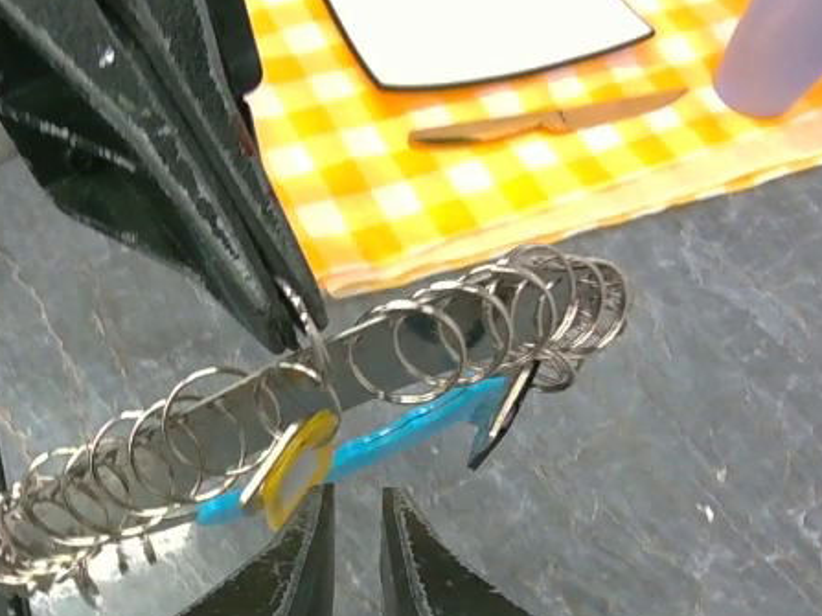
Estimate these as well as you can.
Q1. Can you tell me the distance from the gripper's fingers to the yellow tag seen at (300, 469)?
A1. 1.7 centimetres

